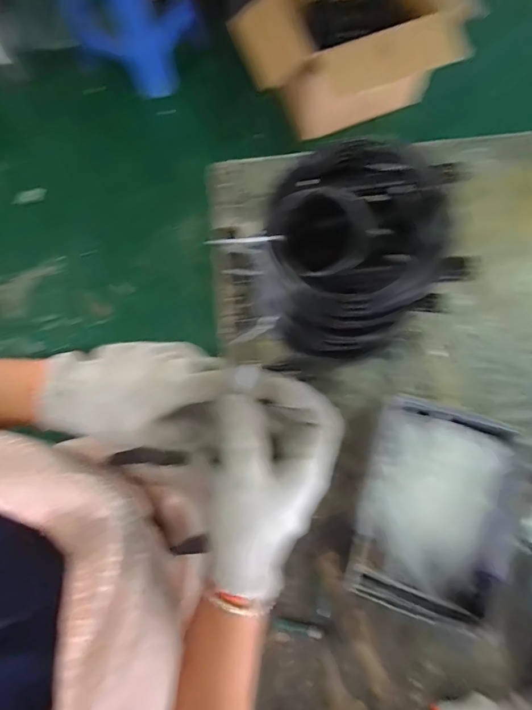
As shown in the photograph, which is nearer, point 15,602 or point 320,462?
point 15,602

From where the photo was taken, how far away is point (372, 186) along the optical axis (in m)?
0.517

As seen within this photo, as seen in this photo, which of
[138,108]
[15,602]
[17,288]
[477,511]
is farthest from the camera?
[138,108]

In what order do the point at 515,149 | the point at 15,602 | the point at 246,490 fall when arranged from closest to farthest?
the point at 15,602 < the point at 246,490 < the point at 515,149

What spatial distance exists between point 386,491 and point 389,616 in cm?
16.0

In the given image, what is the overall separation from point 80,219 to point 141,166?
1.197 feet

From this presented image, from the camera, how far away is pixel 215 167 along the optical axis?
0.712m

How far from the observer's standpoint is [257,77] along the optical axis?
144.9cm

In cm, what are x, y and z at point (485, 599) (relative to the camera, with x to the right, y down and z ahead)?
(27.7, 30.8, 49.8)

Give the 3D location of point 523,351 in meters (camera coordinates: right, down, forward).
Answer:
(0.400, -0.005, 0.611)

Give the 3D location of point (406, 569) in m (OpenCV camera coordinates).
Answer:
(0.185, 0.284, 0.521)

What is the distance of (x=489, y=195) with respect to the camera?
664mm

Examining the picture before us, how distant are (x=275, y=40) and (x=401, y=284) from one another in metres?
1.352

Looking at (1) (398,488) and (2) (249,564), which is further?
(1) (398,488)

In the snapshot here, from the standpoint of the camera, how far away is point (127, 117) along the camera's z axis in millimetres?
1682

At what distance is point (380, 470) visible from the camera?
546 millimetres

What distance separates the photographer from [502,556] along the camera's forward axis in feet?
1.607

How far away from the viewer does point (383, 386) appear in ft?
1.930

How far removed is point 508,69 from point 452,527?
198.4cm

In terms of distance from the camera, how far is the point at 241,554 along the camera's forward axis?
0.264 metres

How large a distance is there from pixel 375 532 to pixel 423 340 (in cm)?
29.2

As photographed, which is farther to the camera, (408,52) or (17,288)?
(17,288)

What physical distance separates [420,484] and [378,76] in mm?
1300
